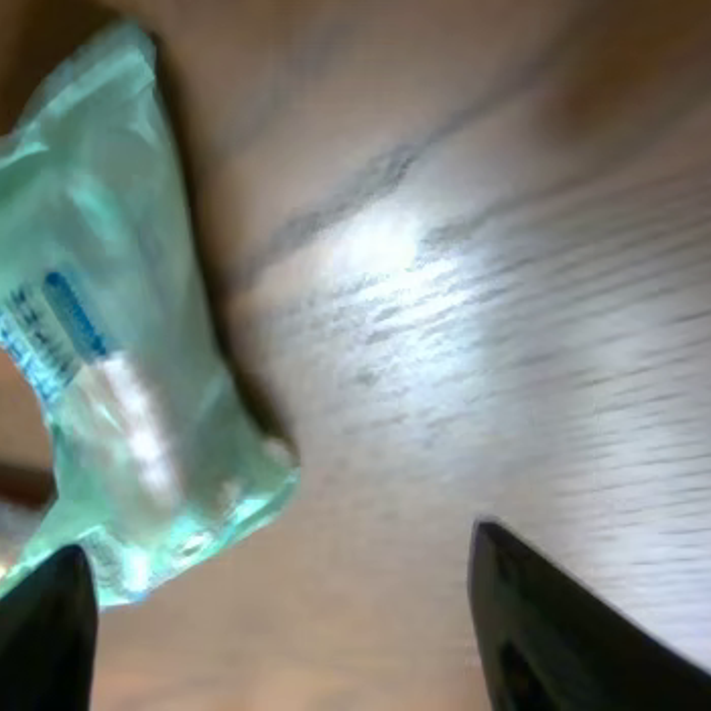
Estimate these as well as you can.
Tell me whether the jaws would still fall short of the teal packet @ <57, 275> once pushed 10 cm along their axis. No
